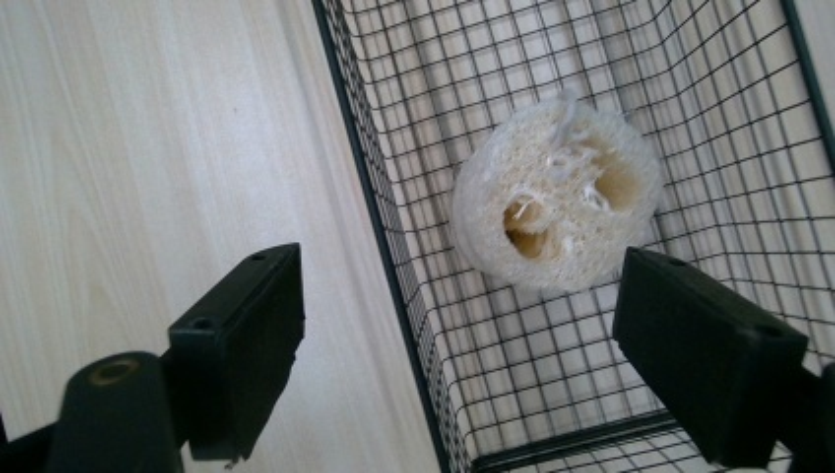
Say how far the basket at [394, 286] is from the loofah at [556, 198].
A. 29 mm
B. 58 mm
Answer: B
How wide do my fingers need to spread to hold the loofah at [556, 198]?
A. 60 mm
B. 108 mm
Answer: A
